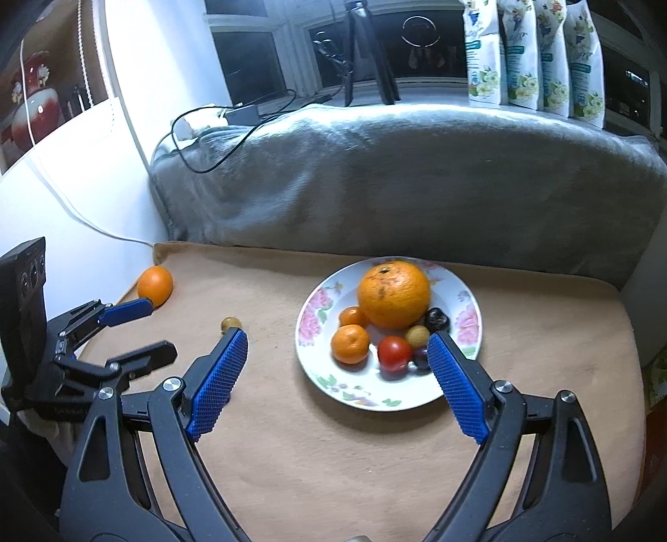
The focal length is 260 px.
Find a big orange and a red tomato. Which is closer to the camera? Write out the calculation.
Big orange: pixel (156, 283), depth ~ 35.7 cm
Red tomato: pixel (394, 350), depth ~ 20.7 cm
Comparison: 20.7 < 35.7
Closer to the camera: red tomato
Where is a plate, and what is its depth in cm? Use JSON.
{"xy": [362, 388], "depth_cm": 19.7}
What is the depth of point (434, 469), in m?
0.142
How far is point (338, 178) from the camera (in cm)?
25.6
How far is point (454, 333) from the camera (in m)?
0.217
